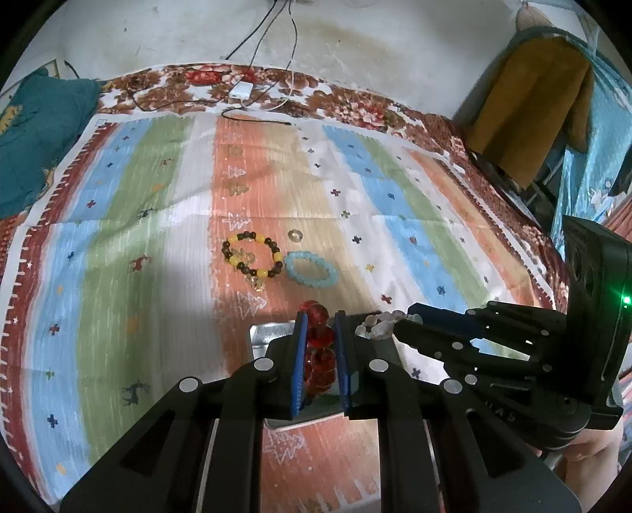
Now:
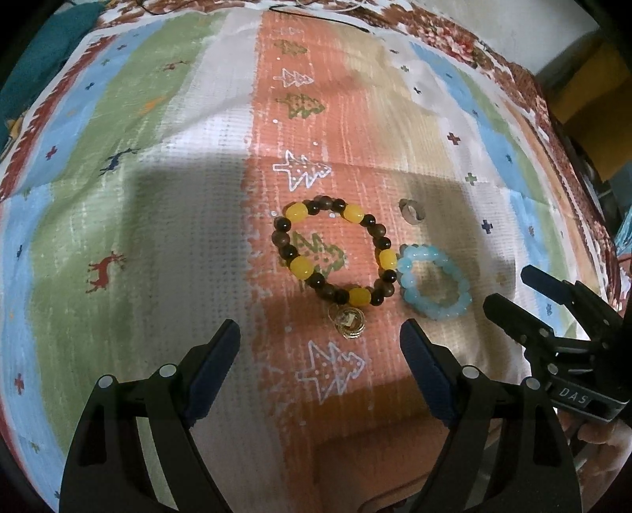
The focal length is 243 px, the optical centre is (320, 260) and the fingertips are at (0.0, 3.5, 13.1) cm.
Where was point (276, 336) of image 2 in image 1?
[222, 288]
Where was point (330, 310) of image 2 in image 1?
[248, 279]
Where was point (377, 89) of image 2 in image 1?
[283, 172]
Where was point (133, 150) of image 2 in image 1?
[154, 209]
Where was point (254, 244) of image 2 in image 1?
[213, 252]
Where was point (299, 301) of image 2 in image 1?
[233, 274]
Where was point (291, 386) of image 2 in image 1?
[228, 310]
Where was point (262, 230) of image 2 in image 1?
[217, 247]
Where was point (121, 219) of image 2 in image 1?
[148, 241]
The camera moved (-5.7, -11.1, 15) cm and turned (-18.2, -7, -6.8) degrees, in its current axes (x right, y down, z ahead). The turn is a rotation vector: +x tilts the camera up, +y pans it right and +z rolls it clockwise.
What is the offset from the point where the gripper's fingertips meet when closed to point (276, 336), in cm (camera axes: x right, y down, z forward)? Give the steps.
Match in image 1: (222, 288)
Lens distortion: small
Corrected for the turn = (222, 288) rotated by (18.2, 7, 6.8) degrees = (256, 201)
Shift in y = 201 - 336 = -135 px
Pixels from centre = 201 - 260 = -59 px
Depth = (focal length · move down - pixels from centre · move ahead) / shift = (243 · (-11.1) - (-59) · 15) / (-135) = (-2697.3 - (-885)) / (-135) = -1812.3 / (-135) = 13.4 cm
Right of the camera ≈ -2.6 cm
Down from the camera ≈ 4.4 cm
Offset = (right, down, depth) - fingertips = (-2.6, 4.4, 13.4) - (0.0, 3.5, 13.1) = (-2.6, 0.9, 0.3) cm
Is that point where the fingertips would close? maybe
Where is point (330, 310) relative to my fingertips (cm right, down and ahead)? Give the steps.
Match in image 1: (248, 279)
Lens distortion: small
Corrected for the turn = (248, 279) rotated by (18.2, 7, 6.8) degrees = (281, 194)
Shift in y = 194 - 310 = -116 px
Pixels from centre = 194 - 260 = -66 px
Depth = (focal length · move down - pixels from centre · move ahead) / shift = (243 · (-11.1) - (-66) · 15) / (-116) = (-2697.3 - (-990)) / (-116) = -1707.3 / (-116) = 14.7 cm
Right of the camera = (x - centre x) · depth / focal length = (330 - 320) · 14.7 / 243 = 0.6 cm
Down from the camera = (y - centre y) · depth / focal length = (310 - 260) · 14.7 / 243 = 3.0 cm
Offset = (right, down, depth) - fingertips = (0.6, 3.0, 14.7) - (0.0, 3.5, 13.1) = (0.6, -0.5, 1.6) cm
Is that point where the fingertips would close? no
